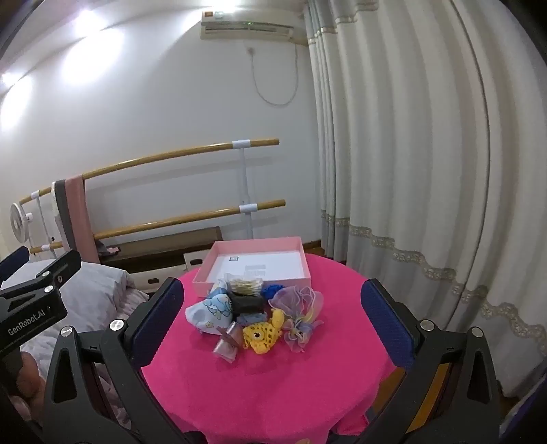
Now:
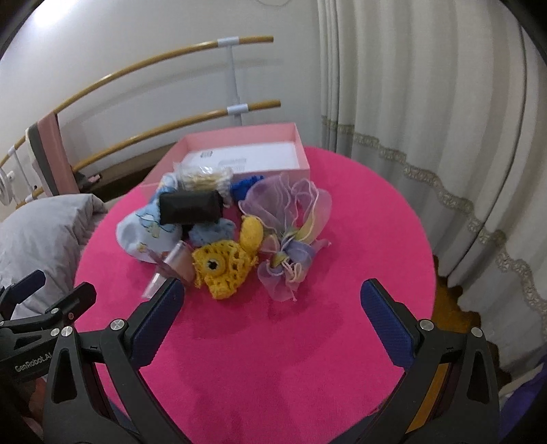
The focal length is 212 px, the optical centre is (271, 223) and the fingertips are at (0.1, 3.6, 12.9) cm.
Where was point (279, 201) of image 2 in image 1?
[293, 300]
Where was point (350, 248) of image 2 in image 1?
[336, 323]
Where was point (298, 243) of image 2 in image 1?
[304, 323]
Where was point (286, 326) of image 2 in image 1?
[299, 366]
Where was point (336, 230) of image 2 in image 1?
[327, 313]
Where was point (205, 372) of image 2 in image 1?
[253, 392]
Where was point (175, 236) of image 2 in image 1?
[230, 318]
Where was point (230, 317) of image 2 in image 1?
[266, 363]
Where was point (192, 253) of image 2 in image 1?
[243, 329]
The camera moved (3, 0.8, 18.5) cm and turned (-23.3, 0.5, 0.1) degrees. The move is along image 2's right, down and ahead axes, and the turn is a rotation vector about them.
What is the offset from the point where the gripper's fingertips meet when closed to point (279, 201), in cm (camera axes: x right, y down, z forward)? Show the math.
Match in image 1: (293, 300)
Lens distortion: small
Corrected for the turn = (293, 300) rotated by (23.3, -0.5, -0.1) degrees = (290, 211)
Parallax in x = 290 - 279 = 11 px
Pixels from centre = 290 - 271 = 19 px
Depth = (focal length * move right - pixels from centre * move ahead) / parallax = (212 * 3 - 19 * 18.5) / 11 = (636 - 351.5) / 11 = 284.5 / 11 = 25.9 cm
Right of the camera = (x - centre x) * depth / focal length = (279 - 271) * 25.9 / 212 = 1.0 cm
Down from the camera = (y - centre y) * depth / focal length = (201 - 223) * 25.9 / 212 = -2.7 cm
From the fingertips = (right, down, depth) - fingertips = (1.0, -2.7, 25.9) - (0.1, 3.6, 12.9) = (0.9, -6.3, 13.0) cm
Between the fingers? no
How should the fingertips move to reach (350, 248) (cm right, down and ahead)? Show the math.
Match in image 1: (336, 323)
Lens distortion: too large to triangulate
Estimated depth ~ 24.7 cm
Right of the camera ~ 9.7 cm
Down from the camera ~ 3.1 cm
From the fingertips = (right, down, depth) - fingertips = (9.7, 3.1, 24.7) - (0.1, 3.6, 12.9) = (9.6, -0.5, 11.8) cm
Between the fingers? no
